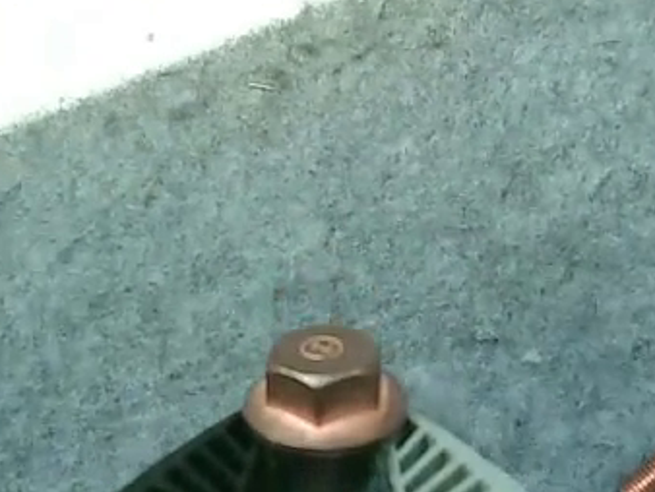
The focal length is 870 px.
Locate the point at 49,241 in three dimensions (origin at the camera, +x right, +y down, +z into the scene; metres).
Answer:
(-0.090, -0.001, 0.285)

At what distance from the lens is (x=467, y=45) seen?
0.894ft

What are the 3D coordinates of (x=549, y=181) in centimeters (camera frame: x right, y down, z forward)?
(6.7, -2.0, 26.6)

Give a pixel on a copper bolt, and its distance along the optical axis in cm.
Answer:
[326, 399], 11.0 cm

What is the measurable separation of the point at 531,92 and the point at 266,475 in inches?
7.31

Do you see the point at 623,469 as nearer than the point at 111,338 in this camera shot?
Yes

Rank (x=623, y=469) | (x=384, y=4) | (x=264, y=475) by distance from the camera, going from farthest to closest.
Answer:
(x=384, y=4)
(x=623, y=469)
(x=264, y=475)

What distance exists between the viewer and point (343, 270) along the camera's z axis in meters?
0.272

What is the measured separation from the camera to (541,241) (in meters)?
0.264

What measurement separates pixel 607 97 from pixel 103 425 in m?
0.187

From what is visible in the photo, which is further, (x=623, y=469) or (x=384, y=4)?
(x=384, y=4)

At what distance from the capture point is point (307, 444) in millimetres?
110

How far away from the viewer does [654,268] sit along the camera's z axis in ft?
0.852

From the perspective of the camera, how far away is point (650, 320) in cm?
25.9

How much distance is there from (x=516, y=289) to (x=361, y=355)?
16.0 centimetres

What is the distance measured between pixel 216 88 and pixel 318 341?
0.591 ft

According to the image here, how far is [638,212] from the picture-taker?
26.2cm

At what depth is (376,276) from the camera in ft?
0.887
